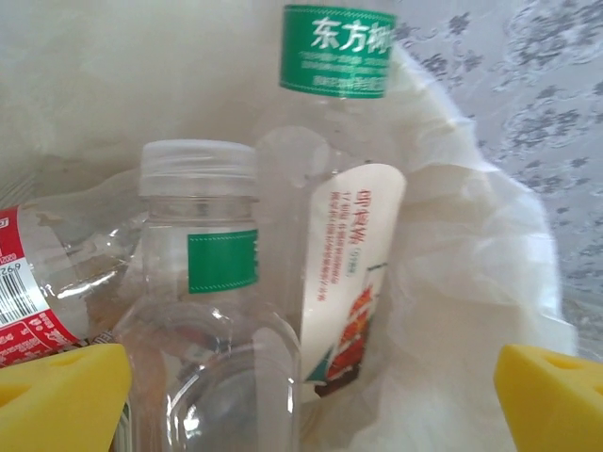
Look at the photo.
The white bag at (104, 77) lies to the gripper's left.
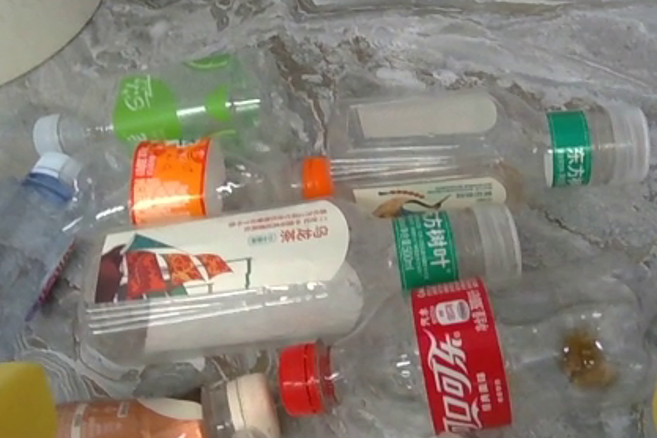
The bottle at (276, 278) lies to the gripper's left.
